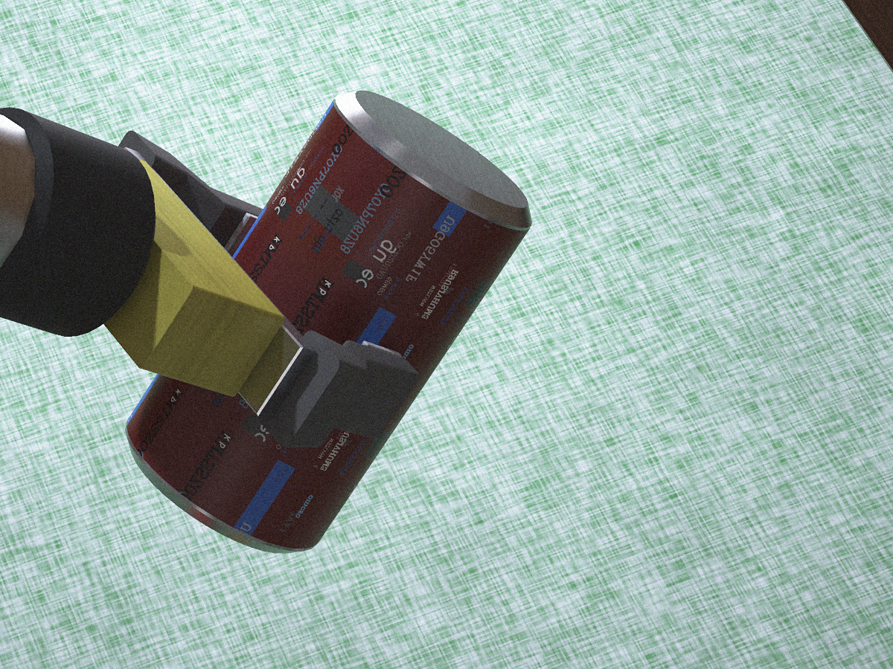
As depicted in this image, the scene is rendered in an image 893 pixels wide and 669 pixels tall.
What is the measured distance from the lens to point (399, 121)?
0.772 meters

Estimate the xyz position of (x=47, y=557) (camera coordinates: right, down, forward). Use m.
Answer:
(-0.164, 0.092, 1.132)

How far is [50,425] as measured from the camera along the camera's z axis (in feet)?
3.846

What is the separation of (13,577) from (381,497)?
15.6cm

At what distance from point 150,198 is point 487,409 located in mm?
485

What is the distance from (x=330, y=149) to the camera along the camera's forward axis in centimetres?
75.5

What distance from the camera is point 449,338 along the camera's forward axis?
773 millimetres

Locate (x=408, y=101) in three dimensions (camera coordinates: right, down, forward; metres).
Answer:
(-0.018, -0.109, 1.284)

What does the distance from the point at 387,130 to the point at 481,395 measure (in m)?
0.441

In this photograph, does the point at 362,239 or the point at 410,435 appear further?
the point at 410,435

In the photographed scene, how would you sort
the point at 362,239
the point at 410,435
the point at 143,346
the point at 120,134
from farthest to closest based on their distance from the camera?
the point at 120,134 → the point at 410,435 → the point at 362,239 → the point at 143,346

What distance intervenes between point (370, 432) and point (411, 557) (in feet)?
1.263

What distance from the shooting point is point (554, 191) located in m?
1.251

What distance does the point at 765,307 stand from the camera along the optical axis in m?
1.212

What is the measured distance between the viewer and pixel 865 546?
1137 mm

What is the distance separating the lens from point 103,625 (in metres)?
1.113

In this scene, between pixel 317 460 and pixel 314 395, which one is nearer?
pixel 314 395
